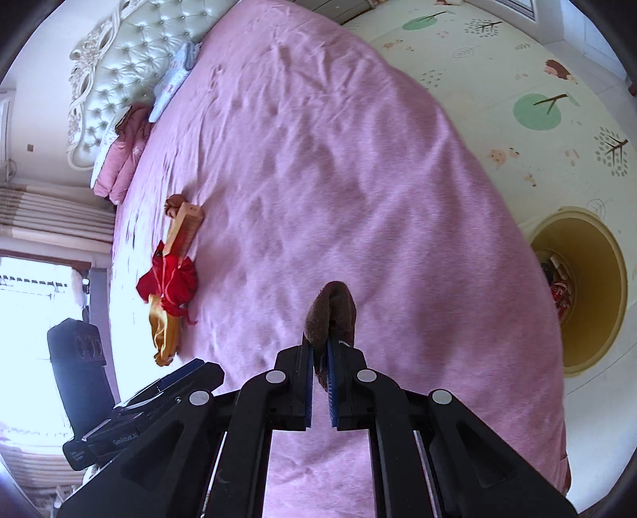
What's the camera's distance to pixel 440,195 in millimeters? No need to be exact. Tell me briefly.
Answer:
167mm, roughly.
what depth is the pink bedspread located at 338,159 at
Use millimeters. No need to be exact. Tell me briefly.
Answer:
The depth is 231mm.
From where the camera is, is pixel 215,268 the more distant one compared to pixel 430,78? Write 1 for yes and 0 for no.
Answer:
0
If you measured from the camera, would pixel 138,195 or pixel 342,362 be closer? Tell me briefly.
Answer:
The closer one is pixel 342,362.
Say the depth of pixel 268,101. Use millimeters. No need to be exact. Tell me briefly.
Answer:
Looks like 317mm.
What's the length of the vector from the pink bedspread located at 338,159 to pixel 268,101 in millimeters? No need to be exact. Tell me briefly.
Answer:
202mm
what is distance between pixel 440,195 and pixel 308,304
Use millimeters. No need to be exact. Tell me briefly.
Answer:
That's roughly 149mm.
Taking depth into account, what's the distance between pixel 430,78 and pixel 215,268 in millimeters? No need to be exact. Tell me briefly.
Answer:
About 974mm.
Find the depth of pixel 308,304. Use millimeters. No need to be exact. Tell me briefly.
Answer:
Its depth is about 226mm.
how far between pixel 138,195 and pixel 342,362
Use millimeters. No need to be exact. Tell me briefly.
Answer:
About 1234mm, straight-line.
